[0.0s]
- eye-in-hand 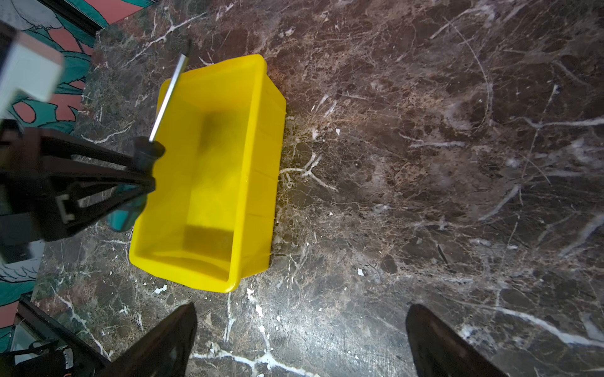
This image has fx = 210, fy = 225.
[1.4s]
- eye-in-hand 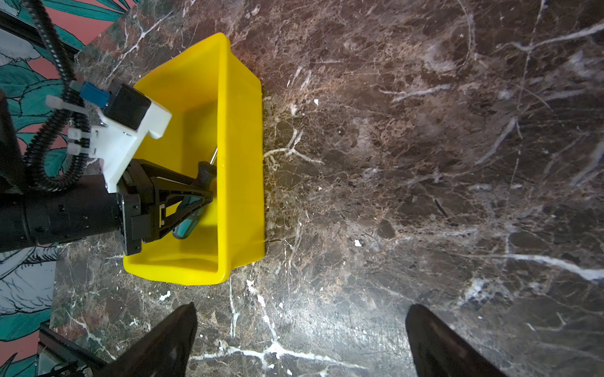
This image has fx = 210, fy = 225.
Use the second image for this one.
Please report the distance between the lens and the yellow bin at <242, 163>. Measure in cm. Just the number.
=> 22.5
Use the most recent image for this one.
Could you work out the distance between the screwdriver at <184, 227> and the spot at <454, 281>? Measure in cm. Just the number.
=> 29.3
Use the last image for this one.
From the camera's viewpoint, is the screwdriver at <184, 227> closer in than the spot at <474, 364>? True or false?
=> false
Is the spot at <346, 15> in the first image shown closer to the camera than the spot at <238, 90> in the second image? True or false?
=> false
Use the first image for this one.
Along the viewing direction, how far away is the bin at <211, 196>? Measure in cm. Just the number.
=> 31.2
